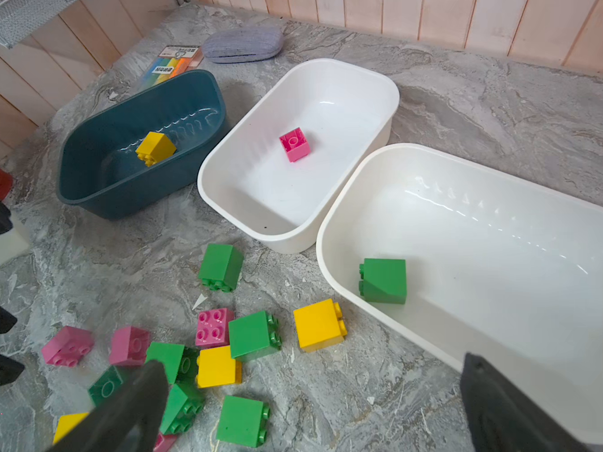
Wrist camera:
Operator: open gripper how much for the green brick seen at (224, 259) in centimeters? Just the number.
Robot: 4.1
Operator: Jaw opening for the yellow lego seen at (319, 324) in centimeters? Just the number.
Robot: 4.2
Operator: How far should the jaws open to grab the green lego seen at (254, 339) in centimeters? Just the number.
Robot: 4.4
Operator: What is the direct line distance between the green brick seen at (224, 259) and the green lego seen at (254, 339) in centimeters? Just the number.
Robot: 8.9
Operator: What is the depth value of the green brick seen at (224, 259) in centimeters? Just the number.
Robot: 32.8
